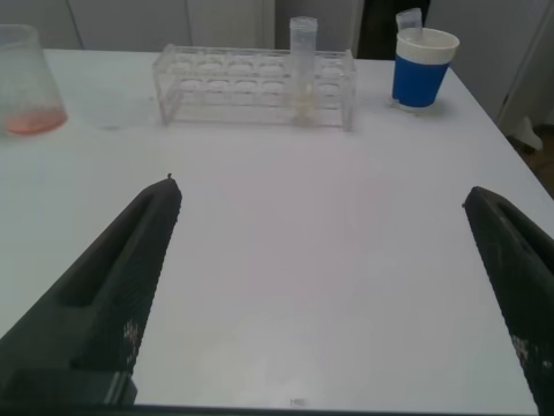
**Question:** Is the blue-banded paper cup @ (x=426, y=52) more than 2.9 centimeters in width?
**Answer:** yes

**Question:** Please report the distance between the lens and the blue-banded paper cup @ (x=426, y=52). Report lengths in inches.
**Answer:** 17.9

